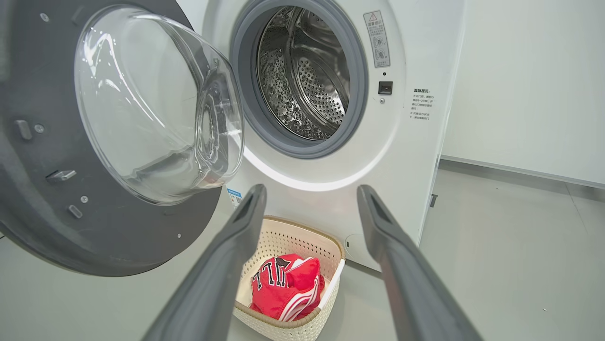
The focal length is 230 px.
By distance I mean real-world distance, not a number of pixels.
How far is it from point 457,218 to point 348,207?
0.50m

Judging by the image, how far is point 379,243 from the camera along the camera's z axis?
0.272 feet

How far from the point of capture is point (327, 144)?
19.57 inches

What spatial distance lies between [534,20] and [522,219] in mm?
618

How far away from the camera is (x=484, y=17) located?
70.1 cm

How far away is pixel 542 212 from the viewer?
756 mm

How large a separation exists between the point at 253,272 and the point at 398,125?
1.719 ft

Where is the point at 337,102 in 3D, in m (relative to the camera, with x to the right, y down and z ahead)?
(0.131, -0.317, 0.849)

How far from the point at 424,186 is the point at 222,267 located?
0.43 meters

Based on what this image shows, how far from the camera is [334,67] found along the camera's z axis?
0.82 meters

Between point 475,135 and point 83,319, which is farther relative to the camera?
point 475,135

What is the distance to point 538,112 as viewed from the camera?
74.2cm

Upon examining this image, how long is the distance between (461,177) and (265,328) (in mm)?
992

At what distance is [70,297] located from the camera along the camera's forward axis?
2.132 ft

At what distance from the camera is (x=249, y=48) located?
54.8cm

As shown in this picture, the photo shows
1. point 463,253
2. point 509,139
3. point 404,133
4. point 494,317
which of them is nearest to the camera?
point 404,133

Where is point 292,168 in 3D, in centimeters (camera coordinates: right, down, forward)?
(-2.5, -5.0, 58.2)

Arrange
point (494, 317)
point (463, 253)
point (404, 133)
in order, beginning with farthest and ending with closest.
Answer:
point (463, 253) → point (494, 317) → point (404, 133)

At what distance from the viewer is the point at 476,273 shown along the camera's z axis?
603 mm

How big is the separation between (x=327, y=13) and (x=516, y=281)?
2.487ft

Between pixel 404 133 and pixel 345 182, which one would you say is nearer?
pixel 404 133

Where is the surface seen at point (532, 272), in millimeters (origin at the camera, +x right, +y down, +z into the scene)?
(610, 222, 579)

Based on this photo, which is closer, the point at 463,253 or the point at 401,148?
the point at 401,148
